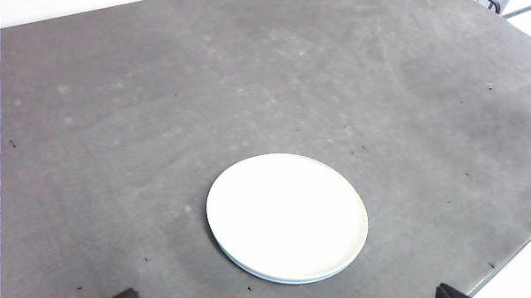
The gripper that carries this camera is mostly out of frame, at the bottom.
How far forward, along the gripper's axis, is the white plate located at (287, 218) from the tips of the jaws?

377 millimetres.

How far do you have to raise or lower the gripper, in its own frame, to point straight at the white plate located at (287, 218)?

Down: 133 millimetres.

